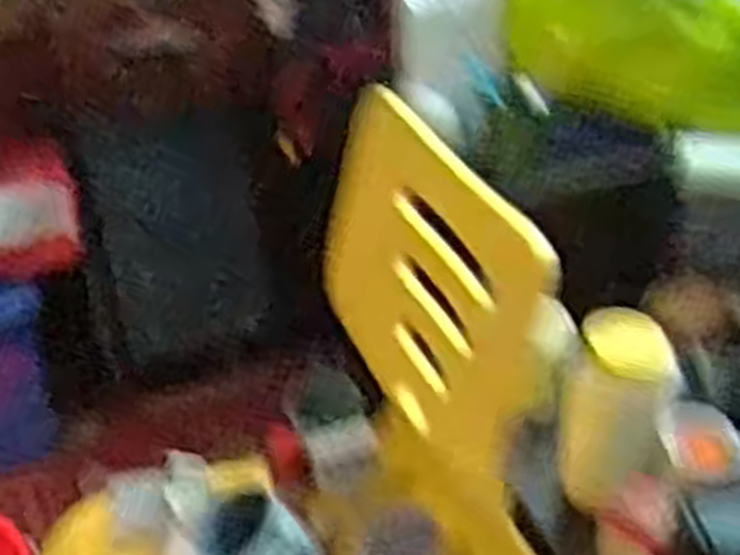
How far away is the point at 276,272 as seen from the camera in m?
2.14

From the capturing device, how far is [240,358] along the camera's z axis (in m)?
2.19

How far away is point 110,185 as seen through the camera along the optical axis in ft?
6.70

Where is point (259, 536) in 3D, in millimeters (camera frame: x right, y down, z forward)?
(-107, 251, 1072)

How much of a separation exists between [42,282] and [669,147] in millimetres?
1218

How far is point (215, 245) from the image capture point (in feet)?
7.01

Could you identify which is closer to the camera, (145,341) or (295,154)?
(295,154)

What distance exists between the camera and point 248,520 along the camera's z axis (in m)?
1.09

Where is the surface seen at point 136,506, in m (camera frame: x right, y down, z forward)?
(-0.256, 0.252, 1.221)

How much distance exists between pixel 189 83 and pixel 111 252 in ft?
1.15

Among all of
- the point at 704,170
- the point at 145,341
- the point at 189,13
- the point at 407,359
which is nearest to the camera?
the point at 407,359

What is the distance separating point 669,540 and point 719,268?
0.47 metres

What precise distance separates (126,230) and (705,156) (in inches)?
44.00

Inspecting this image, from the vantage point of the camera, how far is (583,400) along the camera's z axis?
1136 millimetres

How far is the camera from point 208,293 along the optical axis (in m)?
2.15

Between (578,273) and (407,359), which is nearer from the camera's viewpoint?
(407,359)

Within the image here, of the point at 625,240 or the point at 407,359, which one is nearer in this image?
the point at 407,359

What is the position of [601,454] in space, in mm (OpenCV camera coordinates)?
(235, 180, 1116)

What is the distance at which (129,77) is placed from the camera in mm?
1967

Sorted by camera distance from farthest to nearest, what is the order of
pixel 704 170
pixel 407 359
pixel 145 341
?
pixel 145 341 > pixel 704 170 > pixel 407 359

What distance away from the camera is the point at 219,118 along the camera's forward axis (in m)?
2.04

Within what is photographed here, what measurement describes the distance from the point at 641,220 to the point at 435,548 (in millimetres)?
534

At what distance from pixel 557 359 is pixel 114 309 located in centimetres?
118.5
